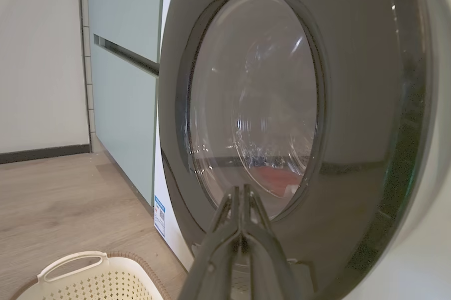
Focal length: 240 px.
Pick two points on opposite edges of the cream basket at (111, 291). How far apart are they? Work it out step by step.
Physical size ~ 24.3 cm
Edges: (18, 291), (165, 291)
Size in pixels = 165 - 18 = 147 px
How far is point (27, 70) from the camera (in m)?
0.87
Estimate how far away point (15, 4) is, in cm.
75.6
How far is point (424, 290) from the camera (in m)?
0.24
